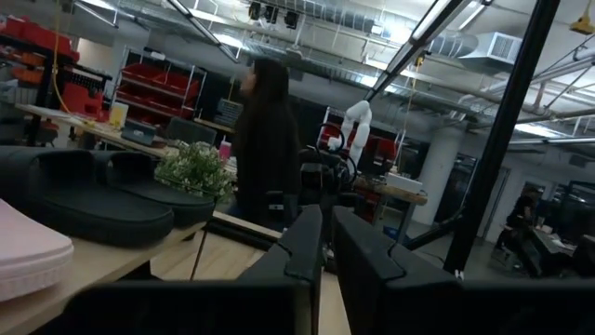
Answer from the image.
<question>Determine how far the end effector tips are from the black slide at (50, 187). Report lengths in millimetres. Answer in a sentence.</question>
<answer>Distance from the claw tips to the black slide at (50, 187) is estimated at 312 mm.</answer>
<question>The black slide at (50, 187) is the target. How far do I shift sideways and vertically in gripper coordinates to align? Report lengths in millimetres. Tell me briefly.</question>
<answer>It's 254 mm left and 60 mm down.</answer>
